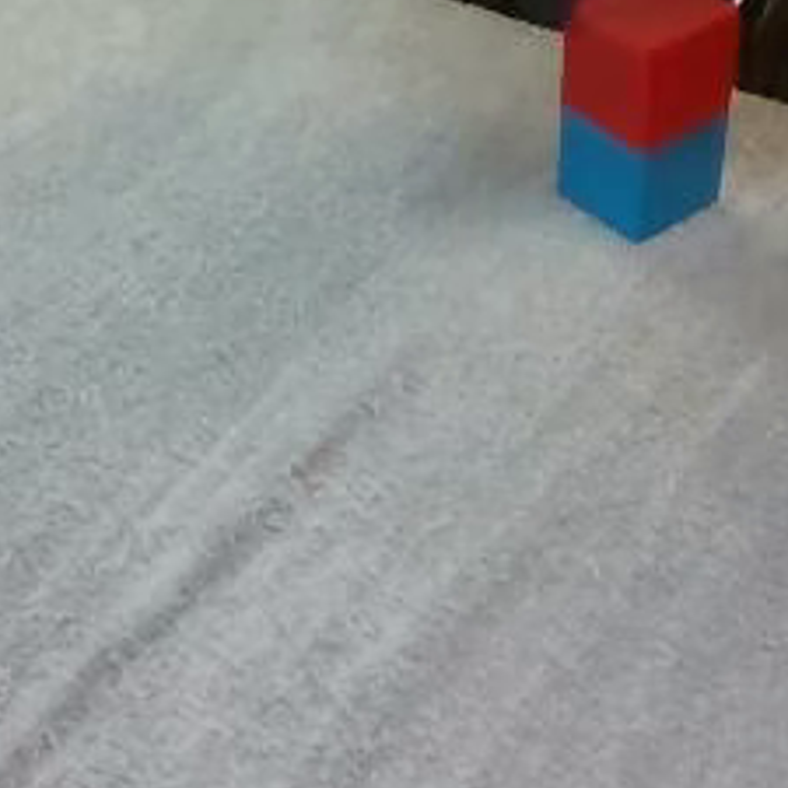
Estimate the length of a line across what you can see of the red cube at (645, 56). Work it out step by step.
True size ~ 5.6 cm
Edges: (565, 36), (732, 78)
Size in pixels = sqrt((732 - 565)**2 + (78 - 36)**2) = 172 px
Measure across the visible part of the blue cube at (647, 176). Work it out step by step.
True size ~ 5.4 cm
Edges: (557, 173), (718, 180)
Size in pixels = sqrt((718 - 557)**2 + (180 - 173)**2) = 161 px
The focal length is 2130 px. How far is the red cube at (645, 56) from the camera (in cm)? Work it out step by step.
Distance = focal length * true size / size in pixels = 2130 * 5.6 / 172 = 69.3 cm
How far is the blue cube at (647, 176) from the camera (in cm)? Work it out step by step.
Distance = focal length * true size / size in pixels = 2130 * 5.4 / 161 = 71.4 cm
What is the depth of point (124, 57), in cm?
83.2
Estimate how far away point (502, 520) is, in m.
0.631
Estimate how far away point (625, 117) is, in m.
0.687
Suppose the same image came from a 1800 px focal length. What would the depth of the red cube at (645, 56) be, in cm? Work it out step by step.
Distance = focal length * true size / size in pixels = 1800 * 5.6 / 172 = 58.6 cm
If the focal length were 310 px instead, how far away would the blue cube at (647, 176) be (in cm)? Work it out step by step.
Distance = focal length * true size / size in pixels = 310 * 5.4 / 161 = 10.4 cm
